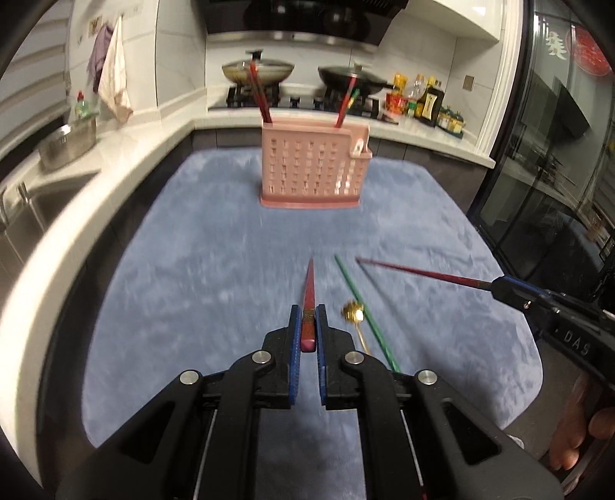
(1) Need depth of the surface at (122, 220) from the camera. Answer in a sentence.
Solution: It's 370 millimetres away.
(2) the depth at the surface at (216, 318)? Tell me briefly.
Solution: 255 millimetres, roughly.
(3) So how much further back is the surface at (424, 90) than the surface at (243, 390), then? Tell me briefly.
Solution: By about 947 millimetres.
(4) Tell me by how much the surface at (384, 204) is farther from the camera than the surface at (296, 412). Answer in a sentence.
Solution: Depth difference is 268 millimetres.
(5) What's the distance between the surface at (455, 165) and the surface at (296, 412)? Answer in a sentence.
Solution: I get 1093 millimetres.
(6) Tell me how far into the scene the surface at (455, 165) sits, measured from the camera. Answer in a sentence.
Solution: Its depth is about 863 millimetres.
